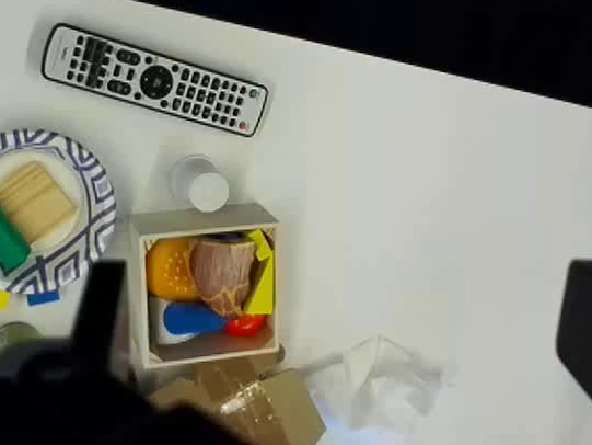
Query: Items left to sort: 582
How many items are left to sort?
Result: 582 items
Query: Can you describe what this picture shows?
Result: A white table seen from above holds a remote control, a patterned plate with a wooden block and a green object on it, an open box of colourful items, a small white cylinder, some brown cardboard and a crumpled white plastic or paper item.
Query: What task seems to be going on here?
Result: It looks like a gripper is being used to pick up or sort objects on a table, though the exact task isn't clear.
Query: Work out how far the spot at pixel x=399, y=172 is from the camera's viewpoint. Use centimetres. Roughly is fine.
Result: Around 85 centimetres
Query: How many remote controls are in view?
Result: There is one remote control.
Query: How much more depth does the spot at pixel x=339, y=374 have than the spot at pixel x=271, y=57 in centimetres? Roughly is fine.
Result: Around 14 centimetres
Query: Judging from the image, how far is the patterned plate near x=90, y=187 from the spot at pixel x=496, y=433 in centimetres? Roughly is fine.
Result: Around 59 centimetres
